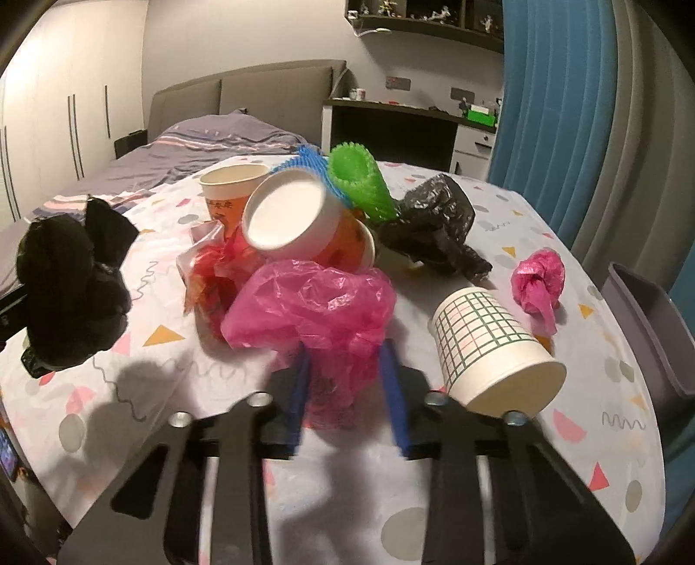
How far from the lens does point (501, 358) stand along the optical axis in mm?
102

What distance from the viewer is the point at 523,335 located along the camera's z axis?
0.11 metres

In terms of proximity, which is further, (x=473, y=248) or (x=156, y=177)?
(x=156, y=177)

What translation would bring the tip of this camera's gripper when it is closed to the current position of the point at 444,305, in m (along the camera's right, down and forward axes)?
(0.062, -0.023, 0.033)

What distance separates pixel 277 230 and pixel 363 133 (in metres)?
1.68

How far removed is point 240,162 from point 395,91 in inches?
60.86

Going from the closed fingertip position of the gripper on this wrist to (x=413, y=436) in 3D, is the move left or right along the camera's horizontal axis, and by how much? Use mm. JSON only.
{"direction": "right", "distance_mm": 18}

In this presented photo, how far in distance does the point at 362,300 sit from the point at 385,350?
23 millimetres

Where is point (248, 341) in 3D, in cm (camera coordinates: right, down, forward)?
(-4.3, 2.5, 11.0)

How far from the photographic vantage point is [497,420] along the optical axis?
2.64 inches

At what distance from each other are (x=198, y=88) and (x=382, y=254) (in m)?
2.31

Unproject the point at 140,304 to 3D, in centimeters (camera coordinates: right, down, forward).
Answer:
(-18.6, 1.9, 19.0)

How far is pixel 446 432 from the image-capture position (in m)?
0.06

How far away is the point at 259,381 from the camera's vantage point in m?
0.15

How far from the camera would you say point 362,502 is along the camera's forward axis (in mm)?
100

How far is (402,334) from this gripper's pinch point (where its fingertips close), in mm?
74

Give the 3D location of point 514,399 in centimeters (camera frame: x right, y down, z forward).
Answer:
(8.2, 5.6, 10.3)

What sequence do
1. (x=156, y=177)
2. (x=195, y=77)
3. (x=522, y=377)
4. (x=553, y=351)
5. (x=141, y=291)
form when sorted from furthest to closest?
1. (x=195, y=77)
2. (x=156, y=177)
3. (x=141, y=291)
4. (x=553, y=351)
5. (x=522, y=377)

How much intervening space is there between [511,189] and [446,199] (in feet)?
3.14

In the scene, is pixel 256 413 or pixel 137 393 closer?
pixel 256 413

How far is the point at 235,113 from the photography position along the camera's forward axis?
1463 mm

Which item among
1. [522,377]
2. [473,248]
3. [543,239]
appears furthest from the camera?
[543,239]

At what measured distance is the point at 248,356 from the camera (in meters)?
0.17

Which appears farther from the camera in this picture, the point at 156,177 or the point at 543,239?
the point at 156,177

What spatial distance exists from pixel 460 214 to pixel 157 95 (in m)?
2.80

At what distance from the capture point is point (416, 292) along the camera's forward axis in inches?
9.04

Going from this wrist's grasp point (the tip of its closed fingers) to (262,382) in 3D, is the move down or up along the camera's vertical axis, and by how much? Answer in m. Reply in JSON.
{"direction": "down", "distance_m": 0.024}
